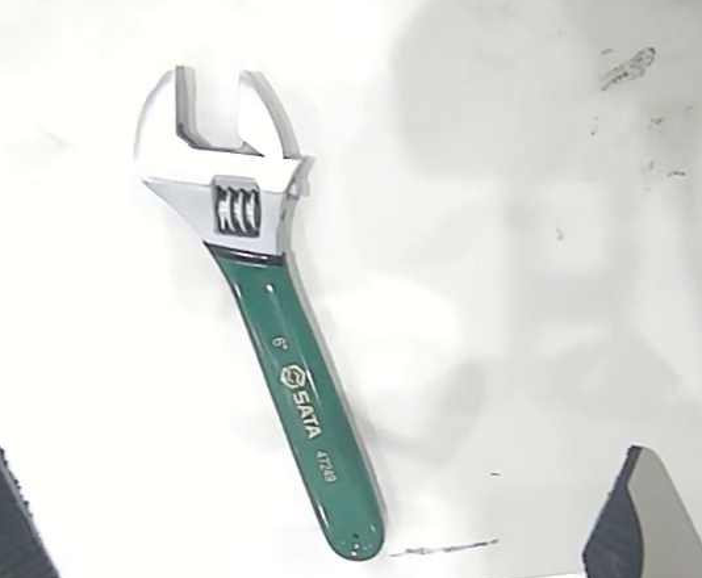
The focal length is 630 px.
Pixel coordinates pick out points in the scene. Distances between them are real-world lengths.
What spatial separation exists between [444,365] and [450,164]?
0.055 metres

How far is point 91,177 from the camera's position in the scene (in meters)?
0.179

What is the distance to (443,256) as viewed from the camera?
0.176 meters

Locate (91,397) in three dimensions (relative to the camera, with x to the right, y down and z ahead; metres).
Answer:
(-0.085, 0.035, 0.200)

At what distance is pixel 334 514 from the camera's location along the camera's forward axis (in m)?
0.194

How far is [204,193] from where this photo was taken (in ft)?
0.558

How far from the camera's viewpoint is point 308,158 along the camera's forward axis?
0.172 m

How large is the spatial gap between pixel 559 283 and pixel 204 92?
0.105 meters

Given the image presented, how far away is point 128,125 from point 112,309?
0.053 m

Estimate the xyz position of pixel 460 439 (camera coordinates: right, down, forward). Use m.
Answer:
(0.034, 0.046, 0.191)

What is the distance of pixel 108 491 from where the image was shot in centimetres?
21.0

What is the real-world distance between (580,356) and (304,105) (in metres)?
0.101

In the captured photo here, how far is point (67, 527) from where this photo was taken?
21.7 centimetres

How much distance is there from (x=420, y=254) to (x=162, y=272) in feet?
0.243

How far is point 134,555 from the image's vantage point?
0.218 m

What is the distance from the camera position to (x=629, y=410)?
0.600 ft

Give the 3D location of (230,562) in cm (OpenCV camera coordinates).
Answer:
(-4.4, 9.9, 21.4)

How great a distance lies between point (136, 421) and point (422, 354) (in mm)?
96
